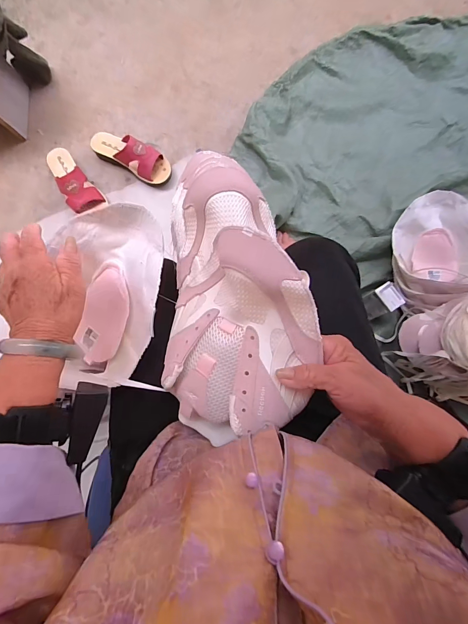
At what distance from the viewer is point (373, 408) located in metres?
0.276

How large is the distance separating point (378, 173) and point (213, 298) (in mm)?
781

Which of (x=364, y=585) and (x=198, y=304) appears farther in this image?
(x=198, y=304)

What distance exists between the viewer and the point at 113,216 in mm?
369

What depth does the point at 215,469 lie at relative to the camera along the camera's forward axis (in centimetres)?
24.1

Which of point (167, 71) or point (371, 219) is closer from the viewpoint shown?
point (371, 219)

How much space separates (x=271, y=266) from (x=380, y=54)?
997mm

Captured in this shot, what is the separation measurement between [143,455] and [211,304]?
185 millimetres

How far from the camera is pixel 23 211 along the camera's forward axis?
0.830 metres

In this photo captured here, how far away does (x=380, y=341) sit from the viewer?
2.569 ft

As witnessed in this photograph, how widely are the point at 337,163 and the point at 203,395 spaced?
819 millimetres

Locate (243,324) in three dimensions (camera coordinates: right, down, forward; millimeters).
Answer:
(8, 12, 304)

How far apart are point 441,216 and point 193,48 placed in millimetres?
826

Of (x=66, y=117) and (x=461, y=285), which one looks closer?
(x=461, y=285)

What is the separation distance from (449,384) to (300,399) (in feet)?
1.784

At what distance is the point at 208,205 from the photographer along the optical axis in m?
0.332

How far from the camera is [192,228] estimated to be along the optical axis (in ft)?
1.193

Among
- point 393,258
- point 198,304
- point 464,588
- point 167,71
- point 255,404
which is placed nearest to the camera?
point 464,588

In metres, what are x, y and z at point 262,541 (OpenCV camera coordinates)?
(0.017, 0.143, 0.198)

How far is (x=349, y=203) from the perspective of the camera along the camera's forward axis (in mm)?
872

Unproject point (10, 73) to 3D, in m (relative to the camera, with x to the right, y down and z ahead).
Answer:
(-0.592, -0.629, 0.854)

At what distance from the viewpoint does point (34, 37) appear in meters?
0.932

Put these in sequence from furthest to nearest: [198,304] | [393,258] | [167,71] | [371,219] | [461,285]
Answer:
1. [167,71]
2. [371,219]
3. [393,258]
4. [461,285]
5. [198,304]
